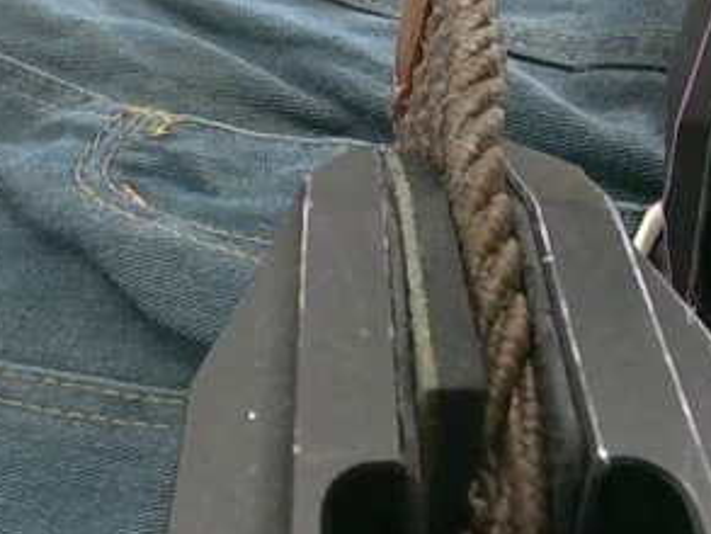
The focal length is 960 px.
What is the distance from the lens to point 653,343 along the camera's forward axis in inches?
2.50

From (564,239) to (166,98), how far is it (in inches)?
8.17

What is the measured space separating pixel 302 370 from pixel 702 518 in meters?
0.03

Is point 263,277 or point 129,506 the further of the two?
point 129,506

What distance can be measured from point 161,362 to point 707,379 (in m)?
0.16

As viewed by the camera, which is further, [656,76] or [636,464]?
[656,76]

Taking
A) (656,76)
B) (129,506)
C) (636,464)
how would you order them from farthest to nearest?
(656,76) > (129,506) > (636,464)

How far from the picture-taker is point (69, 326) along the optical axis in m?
0.21

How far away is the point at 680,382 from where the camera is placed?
62mm

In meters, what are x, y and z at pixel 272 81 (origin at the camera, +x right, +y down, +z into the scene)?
(-0.023, -0.051, 0.257)

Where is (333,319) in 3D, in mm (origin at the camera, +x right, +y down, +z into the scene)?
(-2, 3, 65)

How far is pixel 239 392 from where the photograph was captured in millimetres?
63

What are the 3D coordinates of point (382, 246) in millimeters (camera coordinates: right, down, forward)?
(2, -2, 70)

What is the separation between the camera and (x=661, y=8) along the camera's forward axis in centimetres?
25.6

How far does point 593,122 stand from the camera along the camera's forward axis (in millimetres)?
224

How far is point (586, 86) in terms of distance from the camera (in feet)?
0.79

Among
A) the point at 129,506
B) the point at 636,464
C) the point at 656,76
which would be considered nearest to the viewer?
the point at 636,464

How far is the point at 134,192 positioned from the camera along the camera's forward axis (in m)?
0.23

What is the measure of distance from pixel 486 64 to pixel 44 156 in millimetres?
189

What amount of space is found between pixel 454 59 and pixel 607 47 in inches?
7.18

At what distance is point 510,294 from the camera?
0.218ft
